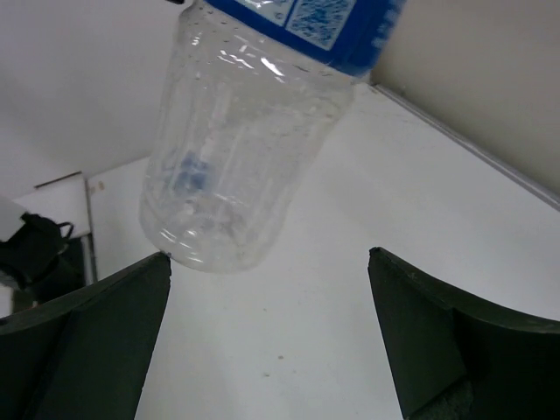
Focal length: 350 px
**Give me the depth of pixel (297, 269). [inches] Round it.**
20

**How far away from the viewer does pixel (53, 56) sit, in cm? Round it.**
58

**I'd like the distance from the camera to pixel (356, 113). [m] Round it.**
0.78

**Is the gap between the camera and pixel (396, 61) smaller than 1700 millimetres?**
Yes

